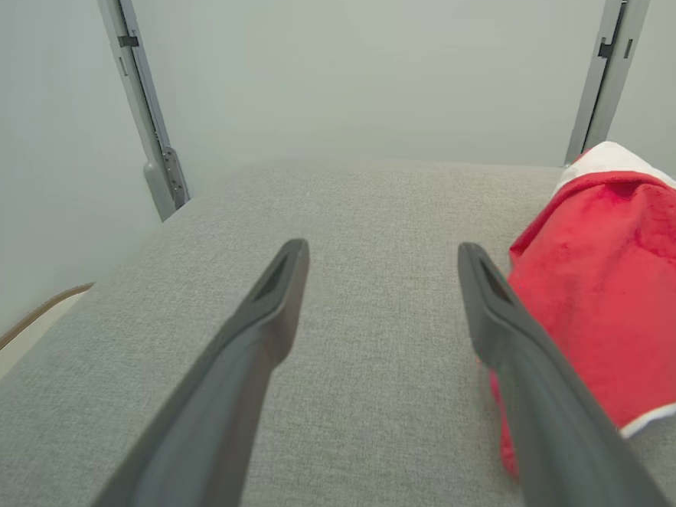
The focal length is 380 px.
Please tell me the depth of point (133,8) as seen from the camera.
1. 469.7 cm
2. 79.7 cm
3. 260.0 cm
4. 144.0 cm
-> 2
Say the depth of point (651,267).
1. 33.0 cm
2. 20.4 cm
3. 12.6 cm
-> 2
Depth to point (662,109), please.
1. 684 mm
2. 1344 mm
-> 1
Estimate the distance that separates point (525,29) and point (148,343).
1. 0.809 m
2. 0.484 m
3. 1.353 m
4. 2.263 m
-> 1
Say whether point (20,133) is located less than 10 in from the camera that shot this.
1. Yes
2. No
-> 2
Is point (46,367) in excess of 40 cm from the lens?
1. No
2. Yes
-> 1
